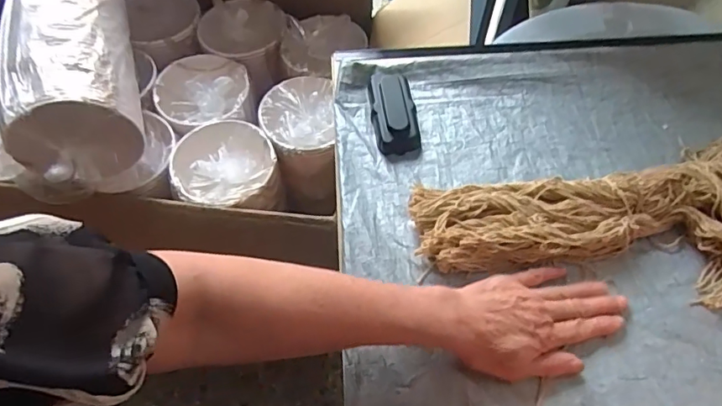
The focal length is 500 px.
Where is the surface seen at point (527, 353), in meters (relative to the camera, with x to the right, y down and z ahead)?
(0.146, 0.131, 0.426)

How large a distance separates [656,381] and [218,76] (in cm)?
79.7

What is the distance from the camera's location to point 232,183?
2.546 feet

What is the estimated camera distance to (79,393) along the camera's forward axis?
259mm

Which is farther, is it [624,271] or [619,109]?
[619,109]

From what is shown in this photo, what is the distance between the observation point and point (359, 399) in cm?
43.9

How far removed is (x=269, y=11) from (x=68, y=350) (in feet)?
2.691

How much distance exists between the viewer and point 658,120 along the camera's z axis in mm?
600

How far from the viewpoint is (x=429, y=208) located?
0.513 meters

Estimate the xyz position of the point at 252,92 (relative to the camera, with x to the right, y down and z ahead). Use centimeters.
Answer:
(-19.4, -19.7, 90.5)

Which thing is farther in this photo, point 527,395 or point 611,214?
point 611,214

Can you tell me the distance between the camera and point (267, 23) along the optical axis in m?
0.941

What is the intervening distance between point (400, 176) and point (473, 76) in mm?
182

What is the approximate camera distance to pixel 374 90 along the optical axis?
608mm

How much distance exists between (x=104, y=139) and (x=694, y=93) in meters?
0.783

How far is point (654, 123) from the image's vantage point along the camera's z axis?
1.962ft

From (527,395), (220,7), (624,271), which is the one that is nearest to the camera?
(527,395)

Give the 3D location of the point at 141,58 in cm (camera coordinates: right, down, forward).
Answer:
(-38.8, -25.5, 90.3)

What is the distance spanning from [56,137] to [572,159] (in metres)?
0.652

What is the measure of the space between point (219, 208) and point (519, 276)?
1.519 ft

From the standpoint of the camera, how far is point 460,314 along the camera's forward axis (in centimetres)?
41.7

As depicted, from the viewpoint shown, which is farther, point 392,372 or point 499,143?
point 499,143

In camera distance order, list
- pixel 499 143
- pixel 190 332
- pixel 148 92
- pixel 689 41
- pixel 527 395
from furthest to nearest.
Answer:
pixel 148 92 > pixel 689 41 > pixel 499 143 > pixel 527 395 > pixel 190 332
